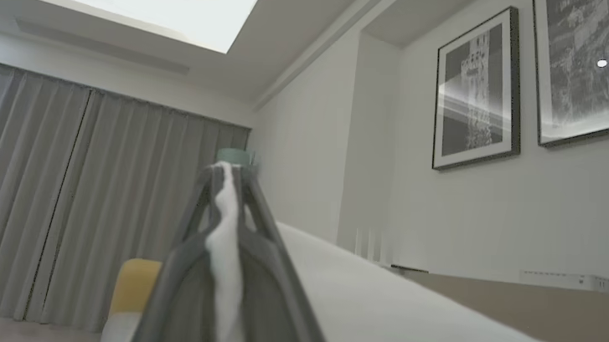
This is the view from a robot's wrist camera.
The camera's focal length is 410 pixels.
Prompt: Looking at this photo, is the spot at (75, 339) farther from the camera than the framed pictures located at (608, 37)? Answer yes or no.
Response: Yes.

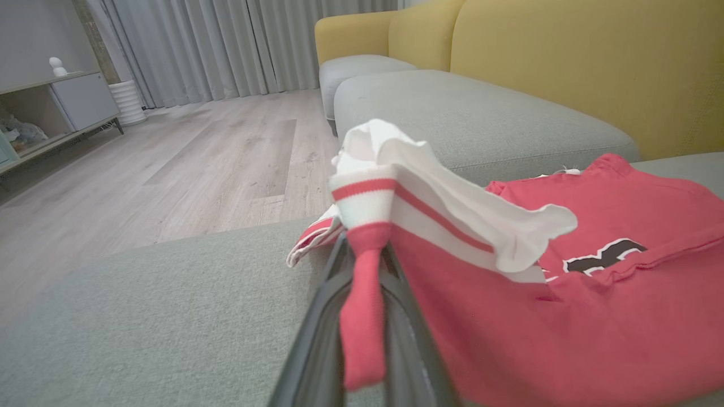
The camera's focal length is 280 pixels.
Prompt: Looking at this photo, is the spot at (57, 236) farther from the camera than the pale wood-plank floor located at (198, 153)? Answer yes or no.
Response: No.

